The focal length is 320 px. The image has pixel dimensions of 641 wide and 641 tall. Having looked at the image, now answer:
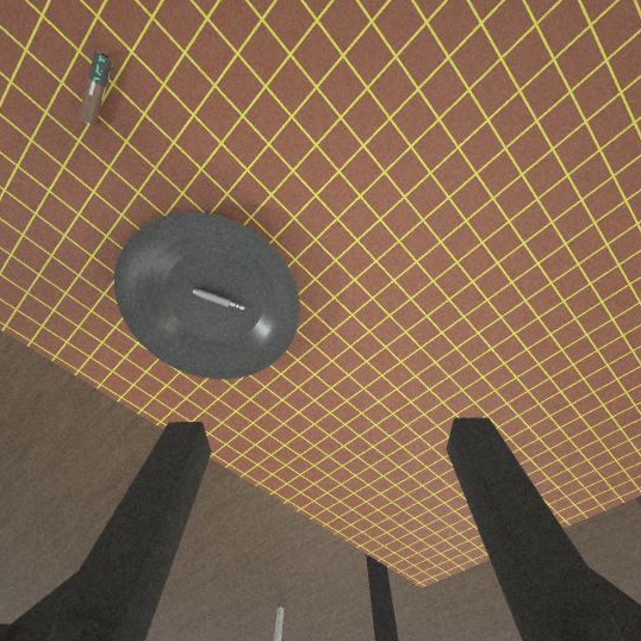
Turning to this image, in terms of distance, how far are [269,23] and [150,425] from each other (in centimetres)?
186.8

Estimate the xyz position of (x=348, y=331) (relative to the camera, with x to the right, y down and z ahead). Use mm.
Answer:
(27, 11, 312)

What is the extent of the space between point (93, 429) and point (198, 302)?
6.157ft

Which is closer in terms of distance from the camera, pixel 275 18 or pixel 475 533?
pixel 275 18

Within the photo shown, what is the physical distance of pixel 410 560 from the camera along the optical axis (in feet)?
1.659

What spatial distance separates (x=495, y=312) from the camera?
301 millimetres

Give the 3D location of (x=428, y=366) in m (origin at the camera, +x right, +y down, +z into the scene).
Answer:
(0.112, 0.048, 0.331)

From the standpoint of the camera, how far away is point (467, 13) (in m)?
0.201

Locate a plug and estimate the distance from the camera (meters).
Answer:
(216, 298), 0.283 meters

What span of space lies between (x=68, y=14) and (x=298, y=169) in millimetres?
173

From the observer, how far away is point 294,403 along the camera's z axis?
356mm

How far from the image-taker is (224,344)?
313 mm

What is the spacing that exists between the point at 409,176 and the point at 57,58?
0.260 metres

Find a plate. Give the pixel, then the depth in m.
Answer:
(194, 321), 0.303 m

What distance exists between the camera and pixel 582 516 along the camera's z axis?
1.473ft

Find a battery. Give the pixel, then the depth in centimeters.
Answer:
[95,88], 21.3 centimeters

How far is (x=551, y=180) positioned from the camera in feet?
0.809

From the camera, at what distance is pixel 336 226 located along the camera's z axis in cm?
26.5

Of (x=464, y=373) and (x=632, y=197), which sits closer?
(x=632, y=197)

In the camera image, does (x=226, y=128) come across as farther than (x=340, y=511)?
No
